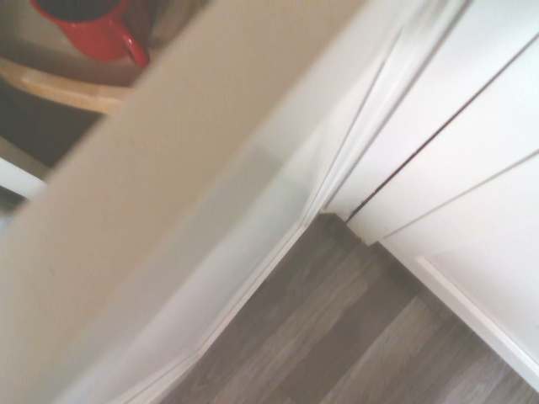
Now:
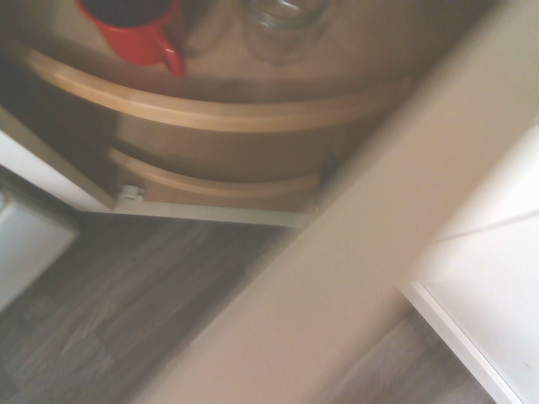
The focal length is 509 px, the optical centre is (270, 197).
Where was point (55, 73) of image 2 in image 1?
[21, 78]
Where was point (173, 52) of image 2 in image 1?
[134, 42]
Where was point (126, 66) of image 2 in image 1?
[93, 64]
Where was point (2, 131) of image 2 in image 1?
out of view
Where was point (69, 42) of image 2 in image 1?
[34, 46]
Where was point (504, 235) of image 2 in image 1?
[493, 194]
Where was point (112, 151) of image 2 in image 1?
hidden
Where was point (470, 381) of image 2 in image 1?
[488, 353]
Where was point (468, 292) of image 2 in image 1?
[471, 260]
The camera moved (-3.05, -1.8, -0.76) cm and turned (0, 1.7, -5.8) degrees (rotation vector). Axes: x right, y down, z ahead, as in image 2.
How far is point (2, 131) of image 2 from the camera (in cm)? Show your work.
In image 1: out of view, so can't triangulate
Depth by eye ≈ 43.5 cm
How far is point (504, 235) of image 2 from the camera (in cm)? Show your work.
In image 1: (493, 194)
Lens distortion: small
Corrected for the turn = (493, 194) rotated by (0, -1.7, 5.8) degrees = (474, 216)
Parallax in x = 474 - 504 = -30 px
Pixels from centre = 474 - 270 = 204 px
Depth = (focal length * move right - pixels from centre * move ahead) / parallax = (509 * (-3.05) - 204 * (-0.76)) / (-30) = (-1552.45 - (-155.04)) / (-30) = -1397.41 / (-30) = 46.6 cm
